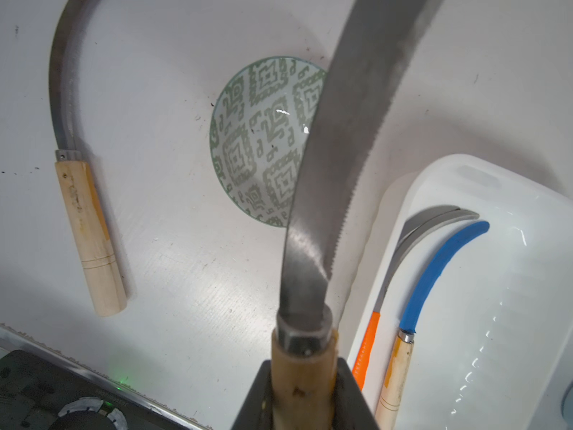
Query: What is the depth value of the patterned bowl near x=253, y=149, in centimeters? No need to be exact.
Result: Its depth is about 23 cm.
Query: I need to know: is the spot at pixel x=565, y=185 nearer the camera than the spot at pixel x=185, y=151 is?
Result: no
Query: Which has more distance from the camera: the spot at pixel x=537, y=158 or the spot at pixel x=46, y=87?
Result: The spot at pixel x=537, y=158 is further.
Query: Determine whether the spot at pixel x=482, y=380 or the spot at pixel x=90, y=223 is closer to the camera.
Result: The spot at pixel x=90, y=223 is closer.
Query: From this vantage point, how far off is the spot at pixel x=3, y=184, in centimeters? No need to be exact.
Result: About 21 cm from the camera.
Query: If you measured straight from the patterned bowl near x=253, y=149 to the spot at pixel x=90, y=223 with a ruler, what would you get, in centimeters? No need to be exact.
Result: ~16 cm
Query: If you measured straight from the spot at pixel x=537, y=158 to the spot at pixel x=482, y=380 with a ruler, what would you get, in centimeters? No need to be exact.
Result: approx 28 cm
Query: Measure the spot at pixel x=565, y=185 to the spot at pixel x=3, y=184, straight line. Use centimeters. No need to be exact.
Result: 61 cm or so.
